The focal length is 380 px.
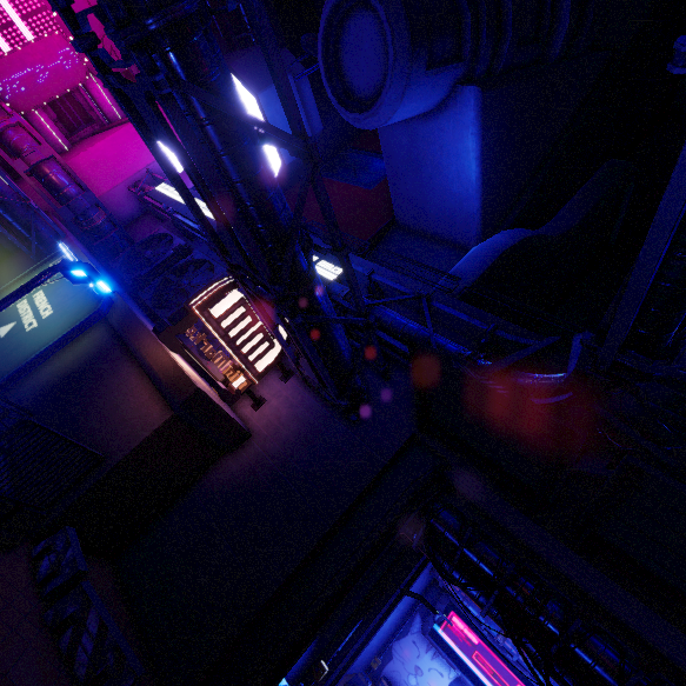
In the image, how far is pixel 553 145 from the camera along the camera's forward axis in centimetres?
2556

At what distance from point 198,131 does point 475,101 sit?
16.7 metres

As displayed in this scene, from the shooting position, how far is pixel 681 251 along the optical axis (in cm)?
451

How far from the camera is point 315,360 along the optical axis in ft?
33.3

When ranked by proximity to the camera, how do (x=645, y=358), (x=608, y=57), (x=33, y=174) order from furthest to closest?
1. (x=608, y=57)
2. (x=33, y=174)
3. (x=645, y=358)

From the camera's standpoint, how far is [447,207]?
2442 centimetres

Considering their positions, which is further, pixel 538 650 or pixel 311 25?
pixel 311 25

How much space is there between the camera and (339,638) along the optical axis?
1610cm

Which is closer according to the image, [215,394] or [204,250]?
[215,394]

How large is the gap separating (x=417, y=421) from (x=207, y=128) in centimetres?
969

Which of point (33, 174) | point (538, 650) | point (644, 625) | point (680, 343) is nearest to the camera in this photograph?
point (680, 343)

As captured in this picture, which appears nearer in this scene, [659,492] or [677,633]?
[659,492]

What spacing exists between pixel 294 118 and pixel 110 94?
30961 millimetres

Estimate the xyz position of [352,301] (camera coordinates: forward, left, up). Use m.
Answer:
(13.35, -0.31, 1.46)

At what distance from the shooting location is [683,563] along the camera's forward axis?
7.23m

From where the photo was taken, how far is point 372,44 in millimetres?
16527

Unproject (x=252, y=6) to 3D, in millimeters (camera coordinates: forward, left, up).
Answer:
(5507, 1339, 4944)

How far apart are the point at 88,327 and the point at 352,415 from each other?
35.6 ft

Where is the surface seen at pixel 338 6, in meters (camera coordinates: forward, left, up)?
(16.46, 0.23, 14.73)

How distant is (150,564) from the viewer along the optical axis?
38.4 ft

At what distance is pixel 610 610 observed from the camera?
399 inches

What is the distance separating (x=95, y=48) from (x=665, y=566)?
46.7 ft

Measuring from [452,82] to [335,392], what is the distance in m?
16.4
